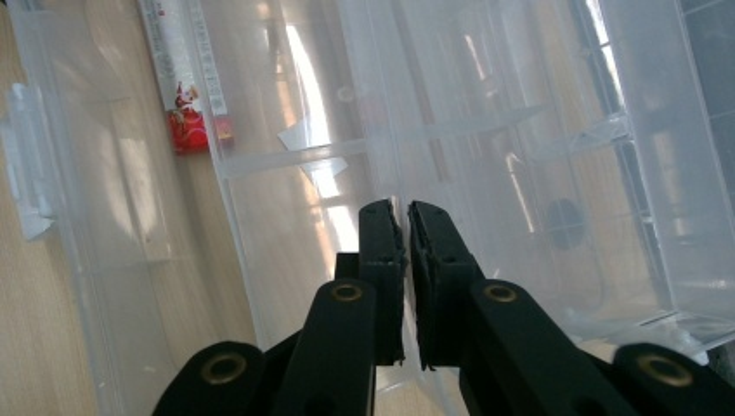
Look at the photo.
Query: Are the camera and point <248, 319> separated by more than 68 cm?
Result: No
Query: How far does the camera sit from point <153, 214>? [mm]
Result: 264
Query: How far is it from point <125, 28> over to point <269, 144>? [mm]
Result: 131
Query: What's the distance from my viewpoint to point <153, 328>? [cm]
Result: 25.7
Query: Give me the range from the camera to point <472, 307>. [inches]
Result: 2.8
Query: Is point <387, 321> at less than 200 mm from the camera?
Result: Yes
